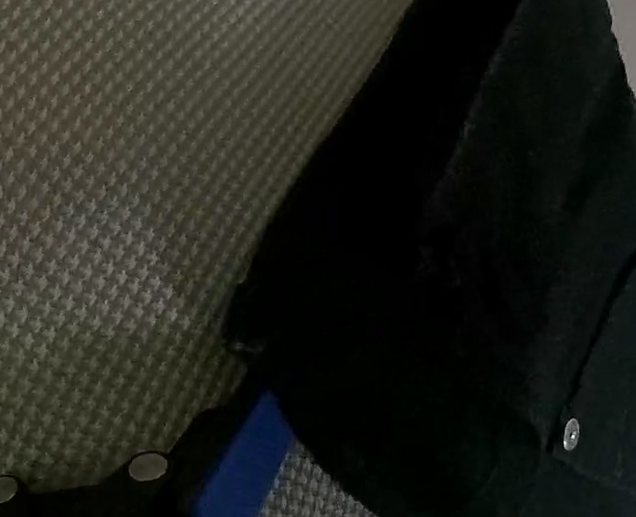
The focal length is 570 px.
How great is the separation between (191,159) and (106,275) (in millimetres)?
31

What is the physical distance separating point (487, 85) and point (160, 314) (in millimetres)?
84

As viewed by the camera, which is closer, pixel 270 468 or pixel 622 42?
pixel 270 468

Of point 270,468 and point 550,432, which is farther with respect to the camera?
point 550,432

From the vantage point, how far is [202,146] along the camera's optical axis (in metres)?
0.12

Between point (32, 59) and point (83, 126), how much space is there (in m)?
0.02

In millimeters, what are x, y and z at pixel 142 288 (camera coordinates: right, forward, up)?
(-36, 110, -6)

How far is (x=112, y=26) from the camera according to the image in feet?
0.35

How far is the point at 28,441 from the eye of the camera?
9.1cm

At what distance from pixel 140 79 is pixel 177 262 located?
38mm

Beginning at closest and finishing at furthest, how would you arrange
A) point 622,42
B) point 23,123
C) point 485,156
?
point 23,123 → point 485,156 → point 622,42

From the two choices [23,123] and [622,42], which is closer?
[23,123]

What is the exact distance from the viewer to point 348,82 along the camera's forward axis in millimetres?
148

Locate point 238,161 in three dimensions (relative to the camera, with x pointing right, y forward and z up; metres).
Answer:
(-0.018, 0.125, 0.021)

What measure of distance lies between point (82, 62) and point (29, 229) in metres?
0.03

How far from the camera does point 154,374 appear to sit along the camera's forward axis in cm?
10.9

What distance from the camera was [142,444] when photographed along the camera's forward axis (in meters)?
0.10

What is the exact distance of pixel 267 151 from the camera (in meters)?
0.13

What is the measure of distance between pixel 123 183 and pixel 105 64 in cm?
2.4

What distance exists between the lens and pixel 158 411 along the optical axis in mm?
108

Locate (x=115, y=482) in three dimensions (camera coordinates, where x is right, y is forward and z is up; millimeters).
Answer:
(-34, 81, -35)

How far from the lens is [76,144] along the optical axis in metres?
0.10

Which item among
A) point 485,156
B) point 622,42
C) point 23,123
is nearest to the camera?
point 23,123
